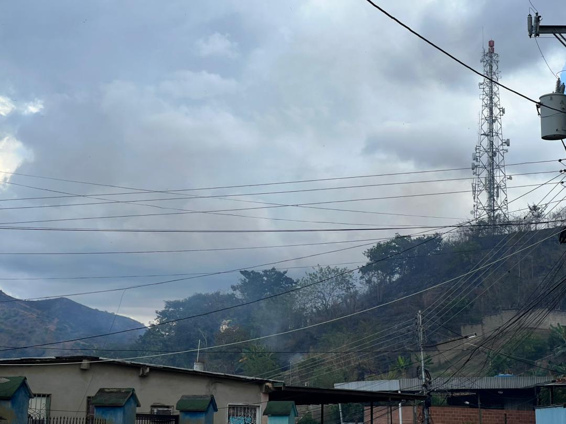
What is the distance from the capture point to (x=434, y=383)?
60.5 metres

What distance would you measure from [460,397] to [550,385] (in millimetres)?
22068

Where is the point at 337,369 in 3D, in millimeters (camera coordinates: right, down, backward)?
(6420, 18461, -75500)

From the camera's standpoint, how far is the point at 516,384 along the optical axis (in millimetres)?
47188

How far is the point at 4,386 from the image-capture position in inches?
529

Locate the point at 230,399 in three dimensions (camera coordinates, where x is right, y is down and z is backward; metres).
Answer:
(-1.80, 6.41, -21.97)

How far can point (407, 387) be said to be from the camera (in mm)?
51938

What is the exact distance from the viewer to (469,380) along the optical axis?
175 ft

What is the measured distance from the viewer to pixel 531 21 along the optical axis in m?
16.0

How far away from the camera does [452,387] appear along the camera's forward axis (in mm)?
52594

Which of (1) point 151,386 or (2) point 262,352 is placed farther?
(2) point 262,352

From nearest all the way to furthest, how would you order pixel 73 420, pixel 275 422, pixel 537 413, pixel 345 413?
pixel 73 420
pixel 275 422
pixel 537 413
pixel 345 413

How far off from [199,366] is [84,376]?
27.9ft

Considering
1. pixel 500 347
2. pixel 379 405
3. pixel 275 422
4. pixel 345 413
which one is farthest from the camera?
pixel 500 347

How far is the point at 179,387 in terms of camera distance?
21188 mm

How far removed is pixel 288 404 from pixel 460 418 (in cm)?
2561

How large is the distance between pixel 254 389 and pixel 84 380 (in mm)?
5959

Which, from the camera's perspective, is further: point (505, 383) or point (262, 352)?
point (262, 352)

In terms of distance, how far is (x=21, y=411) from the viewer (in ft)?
44.7

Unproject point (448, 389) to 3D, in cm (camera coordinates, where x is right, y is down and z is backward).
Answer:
(1193, 1280, -4634)

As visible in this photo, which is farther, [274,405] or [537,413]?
[537,413]

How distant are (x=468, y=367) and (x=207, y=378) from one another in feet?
200

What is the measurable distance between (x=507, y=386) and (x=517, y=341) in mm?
27441
